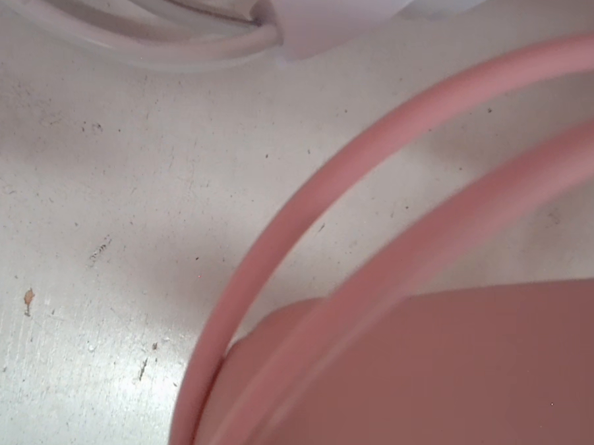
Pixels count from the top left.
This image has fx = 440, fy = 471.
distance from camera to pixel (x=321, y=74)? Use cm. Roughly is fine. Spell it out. Nineteen centimetres.
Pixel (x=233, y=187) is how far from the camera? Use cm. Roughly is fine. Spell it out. Eighteen centimetres.
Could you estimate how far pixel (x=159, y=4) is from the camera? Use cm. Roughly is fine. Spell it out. Sixteen centimetres.
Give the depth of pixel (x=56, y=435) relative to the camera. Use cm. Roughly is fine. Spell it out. Seventeen centimetres.
